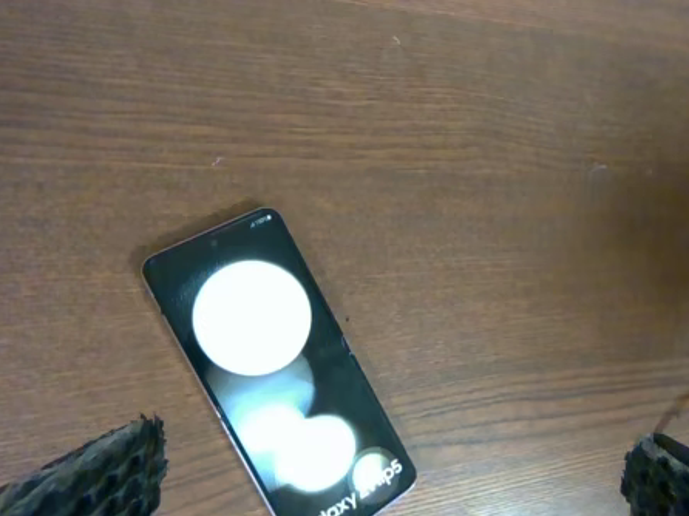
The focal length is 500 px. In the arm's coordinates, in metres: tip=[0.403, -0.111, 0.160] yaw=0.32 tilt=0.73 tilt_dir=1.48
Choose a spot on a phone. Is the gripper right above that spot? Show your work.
Phone: pixel (230, 283)
Going straight down, the gripper lands at: (289, 409)
Error right in the image ≈ -0.033 m
Error up in the image ≈ 0.060 m
Image right, in the arm's axes = (cos(yaw), sin(yaw)) = (cos(0.32), sin(0.32)) = (0.949, 0.315)
Image up, in the arm's axes = (-sin(yaw), cos(yaw)) = (-0.315, 0.949)
Move = error right · image right + error up · image up = -0.033 · (0.949, 0.315) + 0.060 · (-0.315, 0.949) = (-0.050, 0.047) m
Target = tip + move = (0.403, -0.111) + (-0.050, 0.047) = (0.353, -0.064) m
Distance to move = √((-0.050)² + 0.047²) = 0.069 m
Lined up (within 0.02 m)? 0.069 ≥ 0.02, so no
